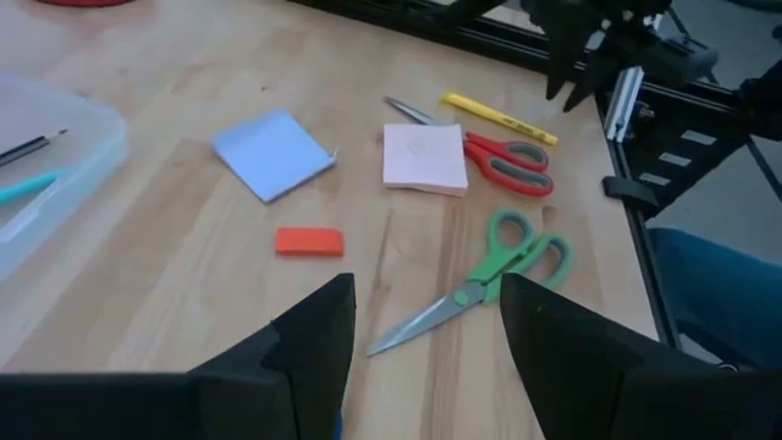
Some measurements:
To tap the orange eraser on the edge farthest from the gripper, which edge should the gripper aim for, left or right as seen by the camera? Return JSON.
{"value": "left"}

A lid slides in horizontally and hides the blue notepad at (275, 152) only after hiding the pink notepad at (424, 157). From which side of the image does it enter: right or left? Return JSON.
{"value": "right"}

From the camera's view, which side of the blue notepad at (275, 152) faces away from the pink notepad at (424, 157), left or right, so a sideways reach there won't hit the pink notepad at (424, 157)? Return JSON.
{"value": "left"}

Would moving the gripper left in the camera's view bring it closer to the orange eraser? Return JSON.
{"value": "yes"}

